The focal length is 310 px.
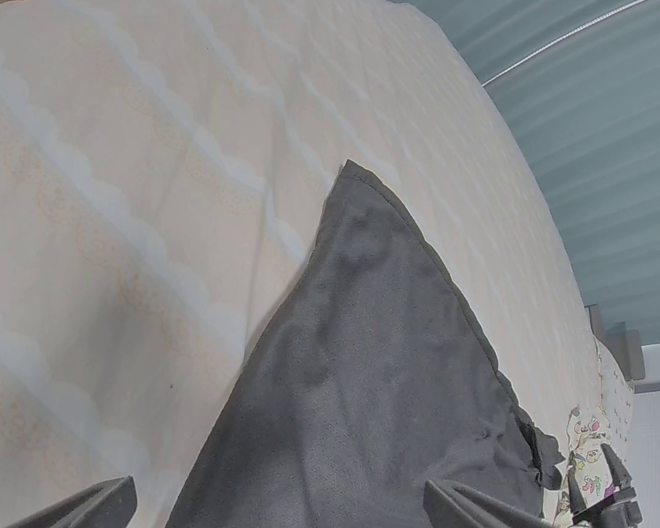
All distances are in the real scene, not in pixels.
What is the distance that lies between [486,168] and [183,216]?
1.939ft

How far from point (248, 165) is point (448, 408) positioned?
0.787 ft

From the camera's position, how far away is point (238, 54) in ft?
0.749

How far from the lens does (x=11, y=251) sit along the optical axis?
0.298 feet

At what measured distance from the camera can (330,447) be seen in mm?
159

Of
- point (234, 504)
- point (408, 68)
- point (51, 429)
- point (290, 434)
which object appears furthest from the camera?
point (408, 68)

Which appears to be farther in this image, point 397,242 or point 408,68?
point 408,68

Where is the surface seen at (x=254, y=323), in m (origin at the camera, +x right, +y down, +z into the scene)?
(-0.039, 0.030, 0.158)

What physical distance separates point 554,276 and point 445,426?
2.531ft

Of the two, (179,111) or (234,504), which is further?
(179,111)

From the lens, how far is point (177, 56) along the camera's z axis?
0.619ft

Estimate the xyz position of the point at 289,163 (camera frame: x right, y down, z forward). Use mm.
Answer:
(-27, -71, 219)

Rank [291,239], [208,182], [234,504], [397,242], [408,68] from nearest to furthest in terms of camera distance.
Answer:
[234,504] → [208,182] → [291,239] → [397,242] → [408,68]

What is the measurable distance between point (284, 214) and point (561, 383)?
74.5 centimetres

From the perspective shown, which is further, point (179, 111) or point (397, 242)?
point (397, 242)

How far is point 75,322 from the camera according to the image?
101 mm

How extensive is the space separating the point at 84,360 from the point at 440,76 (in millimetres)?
775

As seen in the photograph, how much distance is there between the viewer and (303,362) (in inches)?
6.51

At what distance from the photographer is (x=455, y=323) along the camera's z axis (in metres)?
0.284

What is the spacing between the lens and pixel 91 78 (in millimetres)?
140

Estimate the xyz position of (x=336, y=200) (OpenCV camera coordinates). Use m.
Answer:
(0.005, -0.046, 0.231)

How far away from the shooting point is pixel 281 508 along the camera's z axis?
0.416ft

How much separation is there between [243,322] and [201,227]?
55 mm
